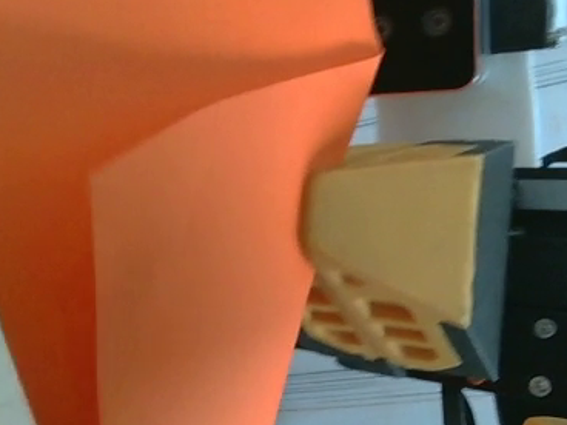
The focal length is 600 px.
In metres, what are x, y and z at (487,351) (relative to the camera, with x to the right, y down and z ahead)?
(0.044, 0.030, 0.133)

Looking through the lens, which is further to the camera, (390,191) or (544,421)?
(390,191)

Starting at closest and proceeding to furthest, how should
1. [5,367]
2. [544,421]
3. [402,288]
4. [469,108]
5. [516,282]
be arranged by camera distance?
[544,421] < [402,288] < [516,282] < [469,108] < [5,367]

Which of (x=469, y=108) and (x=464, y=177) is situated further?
(x=469, y=108)

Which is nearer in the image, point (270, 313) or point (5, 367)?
point (270, 313)

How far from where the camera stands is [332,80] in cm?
11.7

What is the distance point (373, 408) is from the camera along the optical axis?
733mm

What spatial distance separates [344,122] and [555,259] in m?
0.080

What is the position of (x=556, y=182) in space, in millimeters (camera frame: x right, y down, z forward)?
(77, -8, 174)

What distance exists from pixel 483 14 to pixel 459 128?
0.115ft

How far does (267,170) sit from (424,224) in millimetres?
34

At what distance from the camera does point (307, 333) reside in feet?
0.507

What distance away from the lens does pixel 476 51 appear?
0.590 feet

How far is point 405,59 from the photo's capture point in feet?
0.622

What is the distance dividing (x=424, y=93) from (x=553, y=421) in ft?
0.406

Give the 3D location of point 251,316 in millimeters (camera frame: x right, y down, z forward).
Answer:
(-5, 18, 101)

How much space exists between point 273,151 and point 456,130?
11.2cm

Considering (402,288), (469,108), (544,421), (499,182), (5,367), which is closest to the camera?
(544,421)

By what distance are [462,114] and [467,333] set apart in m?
0.095

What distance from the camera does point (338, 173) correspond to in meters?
0.113

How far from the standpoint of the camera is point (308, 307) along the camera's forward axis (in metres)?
0.138

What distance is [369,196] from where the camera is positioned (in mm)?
114

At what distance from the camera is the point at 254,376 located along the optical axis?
10.2cm
